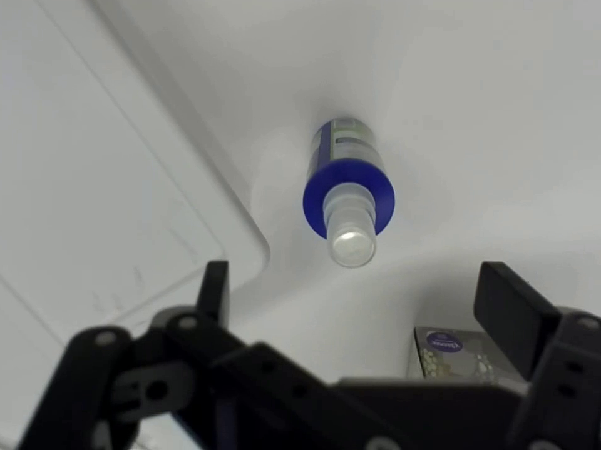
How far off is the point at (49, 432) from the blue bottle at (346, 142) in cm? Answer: 24.4 centimeters
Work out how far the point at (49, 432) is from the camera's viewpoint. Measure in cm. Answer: 7.7 centimeters
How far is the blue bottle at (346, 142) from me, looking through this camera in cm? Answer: 29.2 centimeters
